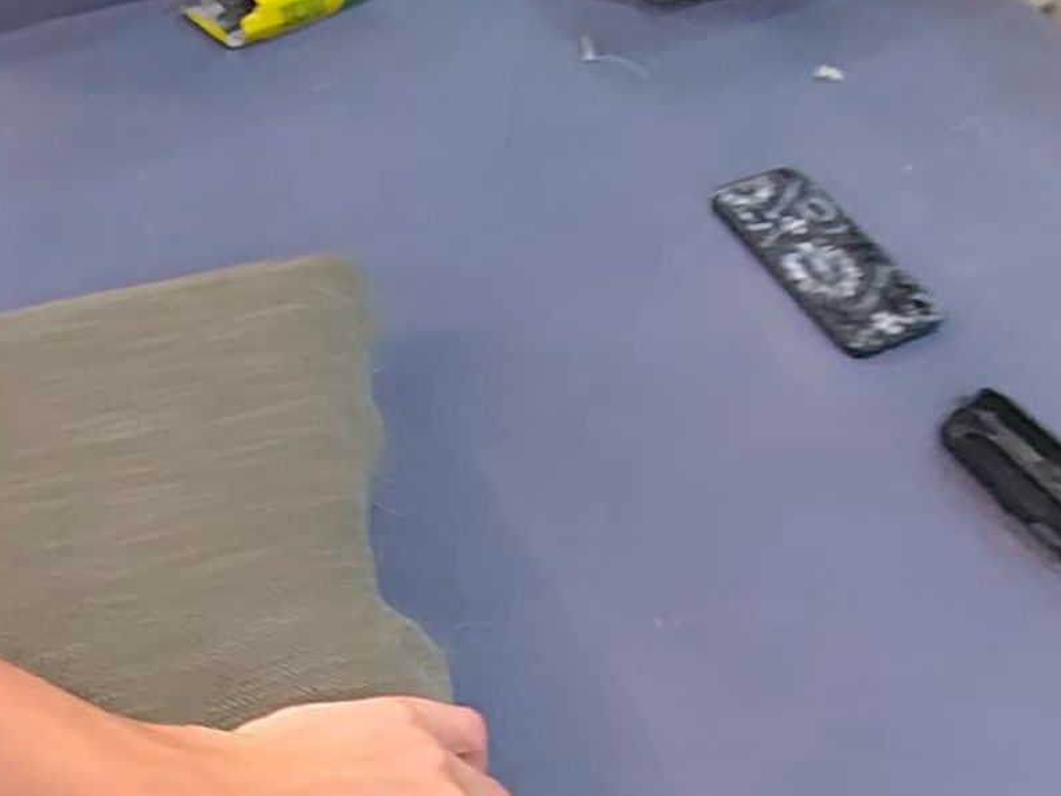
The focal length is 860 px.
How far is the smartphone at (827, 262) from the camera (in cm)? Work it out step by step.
Opposite edges: (741, 178), (907, 343)
Real size across the line of sight ~ 16.1 cm
Apparent size = sqrt((907 - 741)**2 + (343 - 178)**2) = 234 px
Distance from the camera = focal length * real size / apparent size = 860 * 16.1 / 234 = 59.2 cm
